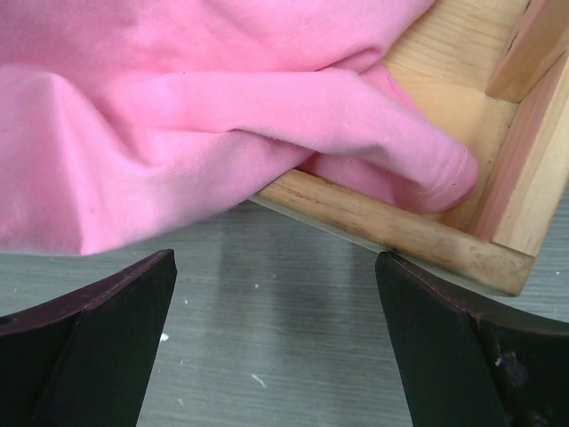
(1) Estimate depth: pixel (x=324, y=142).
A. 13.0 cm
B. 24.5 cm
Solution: A
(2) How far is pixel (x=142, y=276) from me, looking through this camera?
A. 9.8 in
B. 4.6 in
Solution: B
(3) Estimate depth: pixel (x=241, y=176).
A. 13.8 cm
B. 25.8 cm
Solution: A
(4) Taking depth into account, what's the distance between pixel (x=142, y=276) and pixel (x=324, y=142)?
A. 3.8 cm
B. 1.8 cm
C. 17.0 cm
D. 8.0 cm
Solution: D
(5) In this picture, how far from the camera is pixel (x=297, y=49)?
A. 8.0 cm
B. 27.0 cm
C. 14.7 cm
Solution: C
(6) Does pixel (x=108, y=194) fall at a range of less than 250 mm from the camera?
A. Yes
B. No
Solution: A
